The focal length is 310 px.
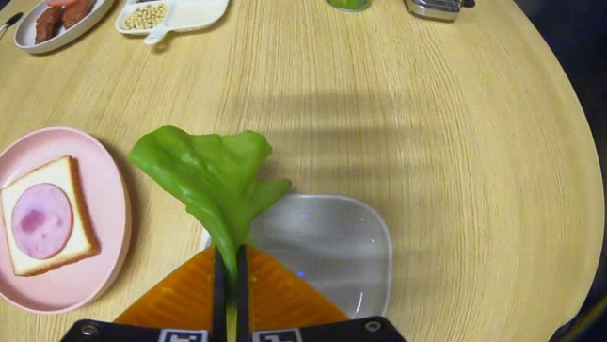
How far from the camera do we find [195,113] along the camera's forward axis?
10.63 inches

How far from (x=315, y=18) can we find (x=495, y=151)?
0.848ft

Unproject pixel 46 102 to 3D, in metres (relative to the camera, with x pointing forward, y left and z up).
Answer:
(0.274, 0.312, 0.087)

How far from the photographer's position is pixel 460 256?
222 mm

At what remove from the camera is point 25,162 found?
22.1cm

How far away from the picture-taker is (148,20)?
31.1 cm

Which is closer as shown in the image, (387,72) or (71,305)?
(71,305)

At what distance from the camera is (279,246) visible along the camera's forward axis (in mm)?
216

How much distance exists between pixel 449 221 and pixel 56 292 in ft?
1.08

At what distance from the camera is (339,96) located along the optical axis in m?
0.28

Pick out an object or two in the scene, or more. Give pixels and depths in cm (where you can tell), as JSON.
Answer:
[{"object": "green lettuce leaf", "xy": [212, 172], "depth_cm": 15.2}, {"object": "pink plate", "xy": [93, 285], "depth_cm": 18.9}, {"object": "clear tray", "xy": [332, 242]}, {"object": "bread slice", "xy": [71, 182], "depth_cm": 20.9}]

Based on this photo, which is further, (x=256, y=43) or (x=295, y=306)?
(x=256, y=43)

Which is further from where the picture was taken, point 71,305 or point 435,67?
point 435,67

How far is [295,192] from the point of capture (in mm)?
242

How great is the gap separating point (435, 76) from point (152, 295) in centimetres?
31.3

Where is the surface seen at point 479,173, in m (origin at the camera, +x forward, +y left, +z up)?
(0.250, -0.162, -0.010)

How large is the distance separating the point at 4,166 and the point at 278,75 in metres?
0.31

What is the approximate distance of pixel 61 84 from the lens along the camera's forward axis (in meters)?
0.28
